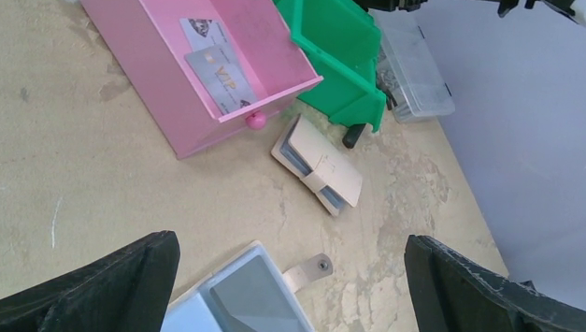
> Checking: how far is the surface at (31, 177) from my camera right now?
About 284mm.
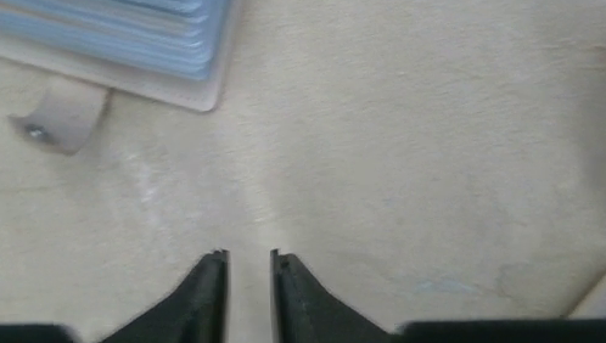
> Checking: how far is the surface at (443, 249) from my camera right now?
About 193mm.
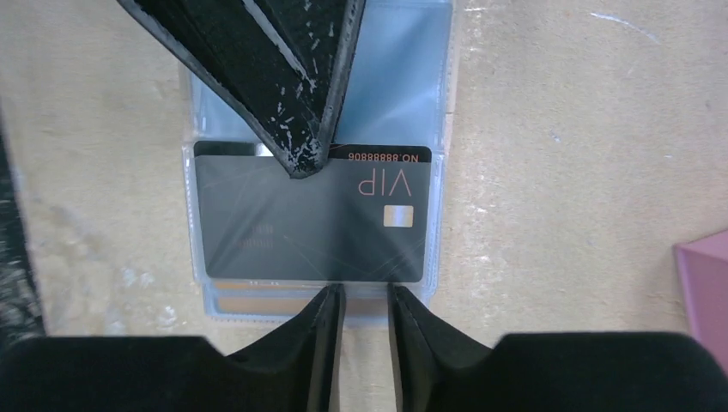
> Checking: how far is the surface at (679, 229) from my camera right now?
About 185mm.
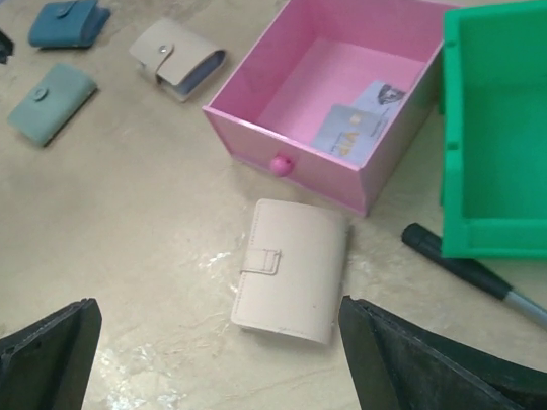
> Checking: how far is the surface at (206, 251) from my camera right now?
About 399mm.
